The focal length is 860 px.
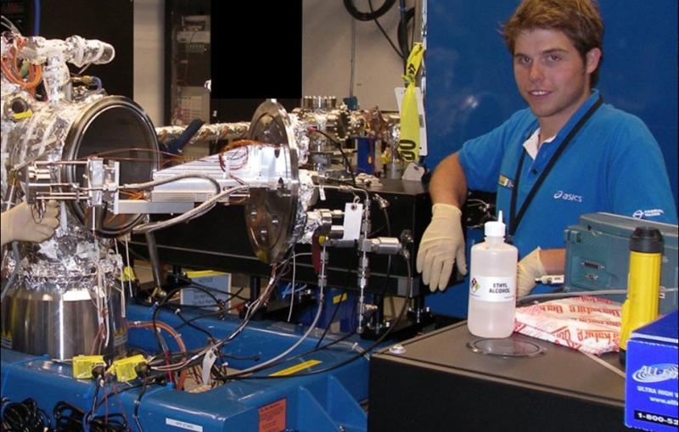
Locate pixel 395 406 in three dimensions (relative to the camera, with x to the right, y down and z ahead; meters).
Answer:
(0.08, 0.27, 1.20)

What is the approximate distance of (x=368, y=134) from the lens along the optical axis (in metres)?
3.09

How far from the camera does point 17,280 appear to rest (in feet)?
5.77

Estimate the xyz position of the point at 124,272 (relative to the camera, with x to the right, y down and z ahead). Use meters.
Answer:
(-0.50, 0.13, 1.98)

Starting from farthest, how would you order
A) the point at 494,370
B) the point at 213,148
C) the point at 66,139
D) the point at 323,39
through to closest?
the point at 323,39
the point at 213,148
the point at 66,139
the point at 494,370

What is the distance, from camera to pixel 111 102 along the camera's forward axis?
5.38 ft

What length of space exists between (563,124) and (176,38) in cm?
341

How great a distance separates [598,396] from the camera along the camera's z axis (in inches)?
41.1

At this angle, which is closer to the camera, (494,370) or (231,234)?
(494,370)

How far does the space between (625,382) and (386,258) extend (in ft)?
3.83

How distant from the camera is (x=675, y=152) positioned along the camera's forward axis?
1998mm

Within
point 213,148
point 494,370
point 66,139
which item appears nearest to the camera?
point 494,370

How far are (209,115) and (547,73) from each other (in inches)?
126

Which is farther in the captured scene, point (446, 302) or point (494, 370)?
point (446, 302)

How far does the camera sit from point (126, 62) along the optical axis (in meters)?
3.56

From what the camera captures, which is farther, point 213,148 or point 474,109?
point 474,109

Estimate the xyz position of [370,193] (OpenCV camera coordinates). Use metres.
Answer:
(0.07, -0.05, 1.99)

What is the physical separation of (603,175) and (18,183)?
1.28m

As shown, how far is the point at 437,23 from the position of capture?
2.68 meters

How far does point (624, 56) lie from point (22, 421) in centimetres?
169

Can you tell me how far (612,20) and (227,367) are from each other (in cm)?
133

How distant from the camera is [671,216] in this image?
1790 mm

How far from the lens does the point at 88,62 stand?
5.66 ft
